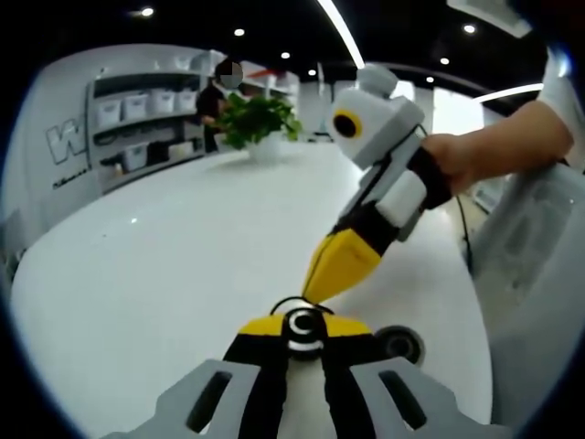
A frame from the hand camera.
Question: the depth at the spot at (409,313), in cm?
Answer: 13.8

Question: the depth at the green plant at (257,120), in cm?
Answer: 62.6

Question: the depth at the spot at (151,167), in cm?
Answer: 152.8

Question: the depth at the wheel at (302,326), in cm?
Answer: 11.2

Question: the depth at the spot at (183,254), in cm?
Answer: 21.3

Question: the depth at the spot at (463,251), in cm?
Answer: 20.7

